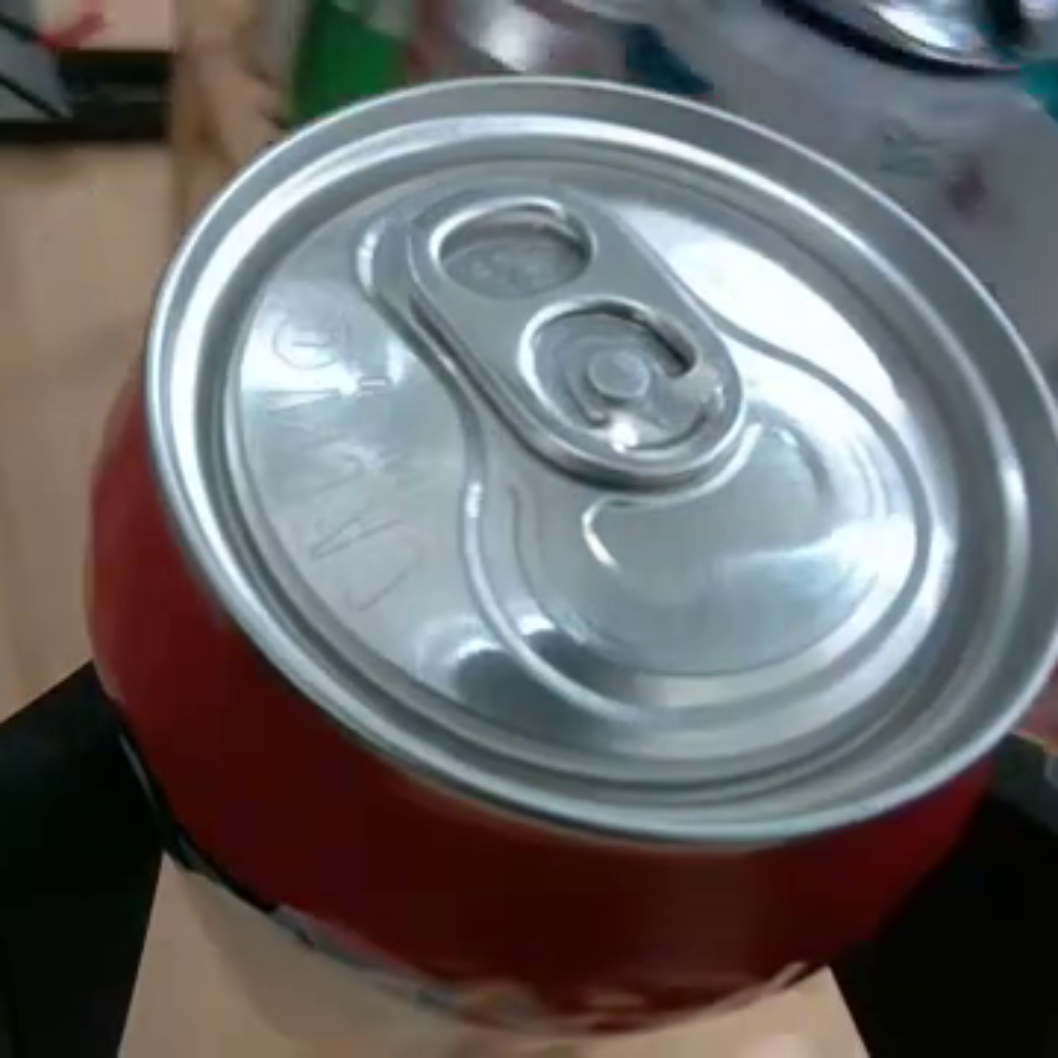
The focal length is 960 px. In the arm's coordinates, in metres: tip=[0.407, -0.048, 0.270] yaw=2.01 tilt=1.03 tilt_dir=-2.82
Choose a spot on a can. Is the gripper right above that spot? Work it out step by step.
Can: pixel (586, 589)
Where the gripper would land: (494, 682)
Error right in the picture ≈ -0.007 m, after correcting for the viewing angle (in raw pixels, the point is right of the landing spot)
Error up in the picture ≈ -0.018 m, after correcting for the viewing angle (in raw pixels, the point is above the landing spot)
Picture right, in the arm's axes = (cos(yaw), sin(yaw)) = (cos(2.01), sin(2.01)) = (-0.425, 0.905)
Picture up, in the arm's axes = (-sin(yaw), cos(yaw)) = (-0.905, -0.425)
Move = error right × picture right + error up × picture up = -0.007 × (-0.425, 0.905) + (-0.018) × (-0.905, -0.425) = (0.019, 0.001) m
Goal = tip + move = (0.407, -0.048) + (0.019, 0.001) = (0.426, -0.047) m
Length of the move = √(0.019² + 0.001²) = 0.019 m
Lined up (within 0.02 m)? 0.019 < 0.02, so yes
